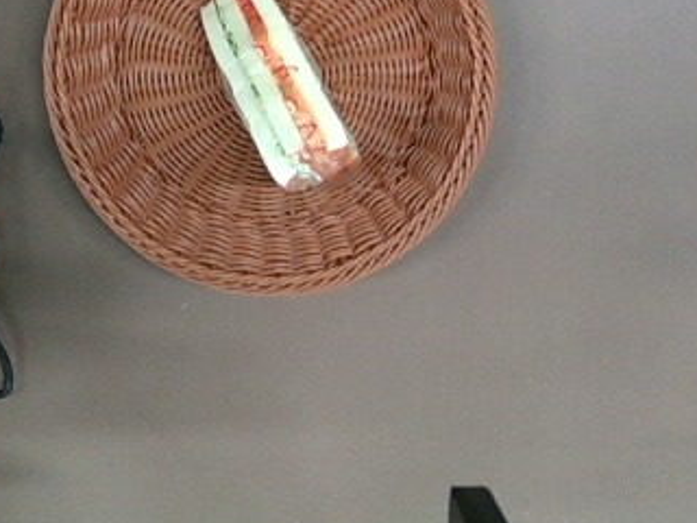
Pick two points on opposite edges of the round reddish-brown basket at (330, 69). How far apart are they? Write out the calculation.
Physical size ≈ 28.8 cm
Edge pixels: (44, 69), (493, 69)
Apparent size = 493 - 44 = 449 px
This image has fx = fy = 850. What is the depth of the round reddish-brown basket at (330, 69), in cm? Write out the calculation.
Depth = focal length × physical size / apparent size = 850 × 28.8 / 449 = 54.5 cm
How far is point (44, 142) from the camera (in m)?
0.609
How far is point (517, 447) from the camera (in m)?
0.670
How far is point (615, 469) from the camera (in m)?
0.675
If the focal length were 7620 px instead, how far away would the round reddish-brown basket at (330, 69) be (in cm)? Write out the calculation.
Depth = focal length × physical size / apparent size = 7620 × 28.8 / 449 = 488.8 cm
